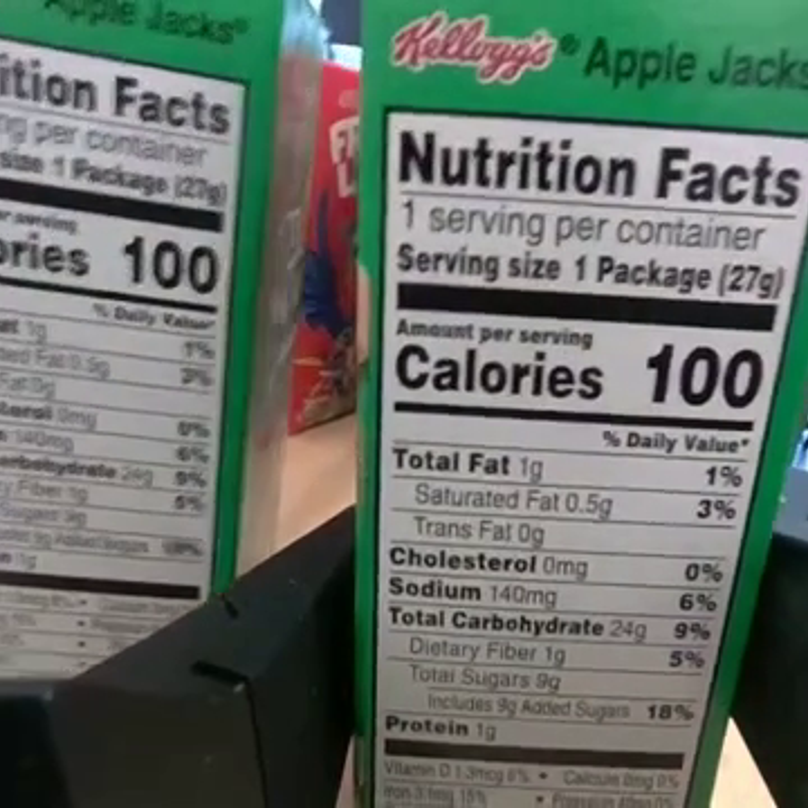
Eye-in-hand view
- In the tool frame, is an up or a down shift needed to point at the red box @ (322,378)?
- It's down in the gripper's frame.
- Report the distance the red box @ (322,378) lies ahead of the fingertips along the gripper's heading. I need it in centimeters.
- 15.0 cm in the pointing direction.
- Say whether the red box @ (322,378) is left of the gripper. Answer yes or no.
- yes
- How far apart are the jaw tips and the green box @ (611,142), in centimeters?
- Something like 6.5 cm.
